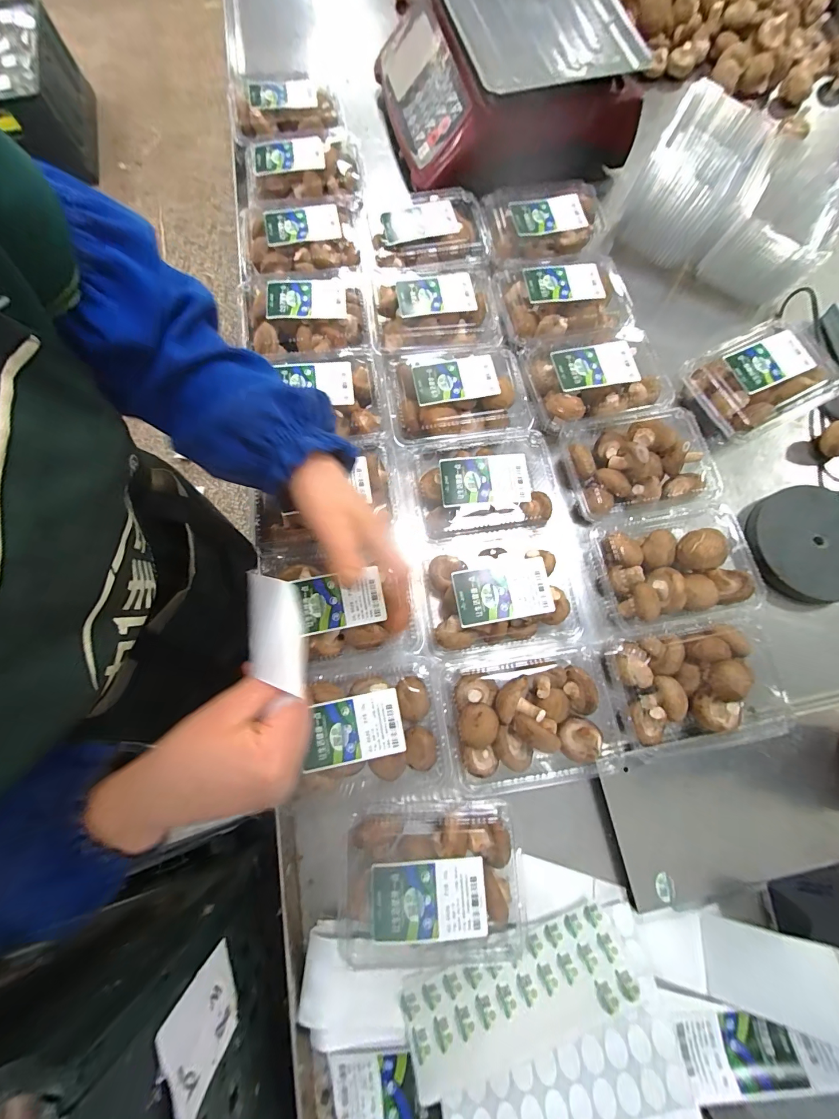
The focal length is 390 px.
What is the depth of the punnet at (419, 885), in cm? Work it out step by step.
Opposite edges: (338, 914), (520, 913)
Real size ≈ 17.5 cm
Size in the image = √((520 - 338)² + (914 - 913)²) = 182 px
Distance = focal length · real size / size in the image = 390 · 17.5 / 182 = 37.5 cm
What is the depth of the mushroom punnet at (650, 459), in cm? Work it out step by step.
Opposite edges: (564, 475), (710, 452)
Real size ≈ 18.6 cm
Size in the image = √((710 - 564)² + (475 - 452)²) = 148 px
Distance = focal length · real size / size in the image = 390 · 18.6 / 148 = 49.0 cm
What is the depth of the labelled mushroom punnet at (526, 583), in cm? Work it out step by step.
Opposite edges: (423, 593), (580, 593)
Real size ≈ 17.7 cm
Size in the image = 580 - 423 = 157 px
Distance = focal length · real size / size in the image = 390 · 17.7 / 157 = 44.0 cm
